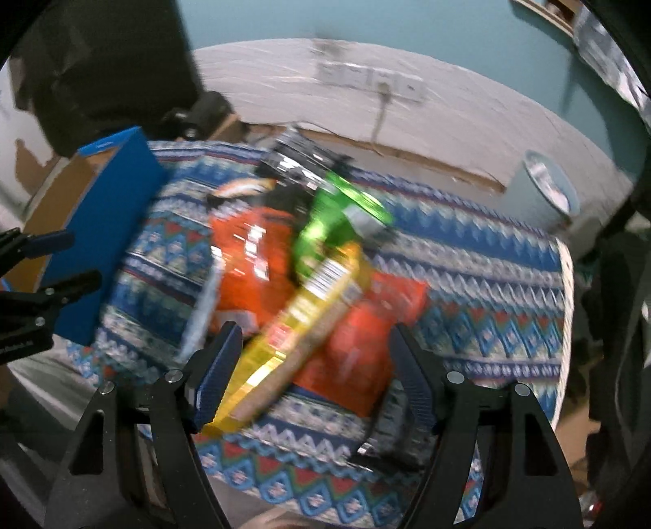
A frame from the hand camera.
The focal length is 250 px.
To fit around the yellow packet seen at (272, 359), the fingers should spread 41 mm.
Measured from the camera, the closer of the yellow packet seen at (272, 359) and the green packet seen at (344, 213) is the yellow packet.
